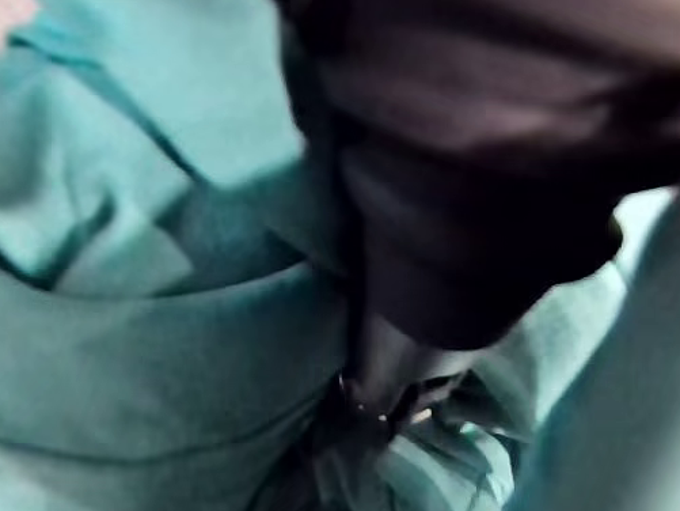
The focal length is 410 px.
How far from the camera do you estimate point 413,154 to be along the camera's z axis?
57 mm

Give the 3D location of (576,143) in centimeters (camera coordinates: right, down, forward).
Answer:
(3.0, -1.4, 5.4)

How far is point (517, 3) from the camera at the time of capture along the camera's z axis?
0.044 meters

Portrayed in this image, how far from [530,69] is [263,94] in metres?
0.034

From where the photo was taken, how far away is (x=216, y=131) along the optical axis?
0.196 feet

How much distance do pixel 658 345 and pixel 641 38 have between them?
0.038 meters

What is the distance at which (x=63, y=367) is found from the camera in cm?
6.1

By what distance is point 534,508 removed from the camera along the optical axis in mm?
68

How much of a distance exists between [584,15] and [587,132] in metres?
0.015

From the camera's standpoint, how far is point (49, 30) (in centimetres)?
5.7

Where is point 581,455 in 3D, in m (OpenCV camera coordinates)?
(0.035, 0.029, 0.062)

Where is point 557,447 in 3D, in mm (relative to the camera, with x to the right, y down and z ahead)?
(34, 30, 66)

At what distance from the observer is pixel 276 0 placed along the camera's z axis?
0.055 meters

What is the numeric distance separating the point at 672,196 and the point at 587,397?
0.107 feet

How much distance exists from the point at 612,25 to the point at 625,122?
0.045ft

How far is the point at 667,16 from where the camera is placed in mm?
44

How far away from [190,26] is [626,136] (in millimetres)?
59

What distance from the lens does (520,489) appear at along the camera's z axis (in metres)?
0.073
